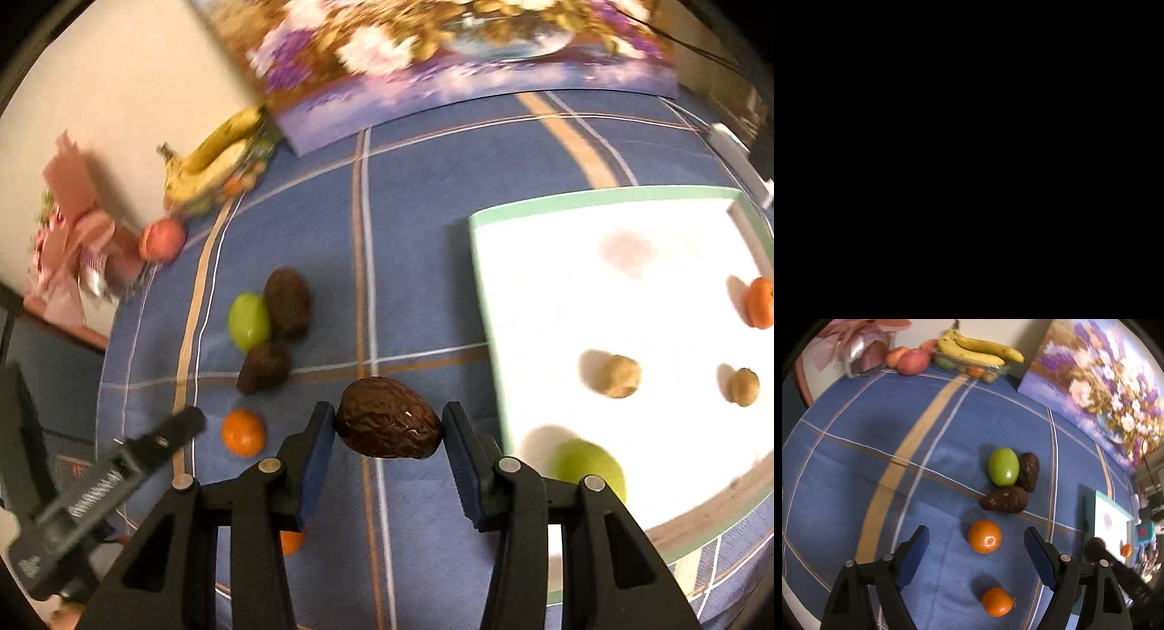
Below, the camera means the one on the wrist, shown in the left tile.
Prompt: which is deeper the wrinkled brown fruit at pixel (388, 418) or the white tray at pixel (605, 310)
Options: the white tray | the wrinkled brown fruit
Response: the white tray

Prompt: How far is the green fruit at pixel (588, 468) from me, looking through this camera?
Options: 105 millimetres | 49 millimetres
Response: 105 millimetres

Prompt: Next, the distance between the green fruit at pixel (588, 468) and the spot at (493, 400).
Options: 42 millimetres | 71 millimetres
Response: 71 millimetres

Prompt: So how far away from us is the spot at (512, 148) in this picture?
Options: 115 millimetres | 216 millimetres
Response: 216 millimetres

Prompt: Compute the depth of the spot at (432, 136) in camera coordinates.
Options: 260 millimetres | 150 millimetres
Response: 260 millimetres

